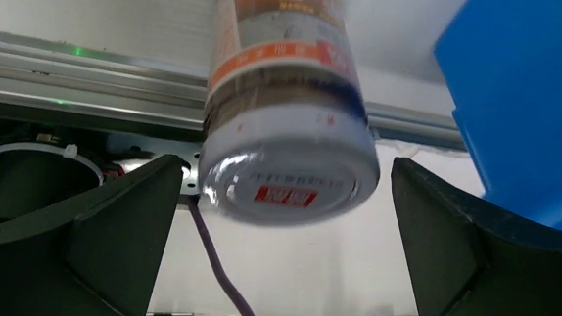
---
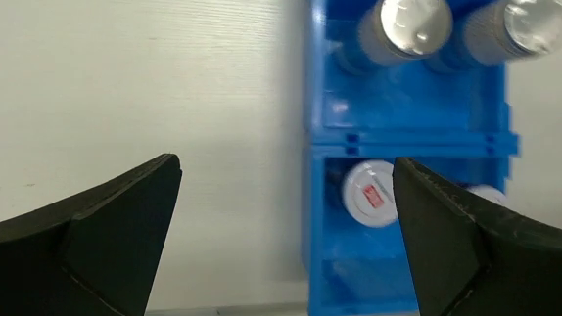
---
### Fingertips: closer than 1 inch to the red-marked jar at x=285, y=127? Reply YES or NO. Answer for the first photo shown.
NO

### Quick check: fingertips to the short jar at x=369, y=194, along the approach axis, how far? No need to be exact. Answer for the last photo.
4 inches

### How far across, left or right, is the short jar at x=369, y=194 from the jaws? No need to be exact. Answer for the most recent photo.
right: 3 inches

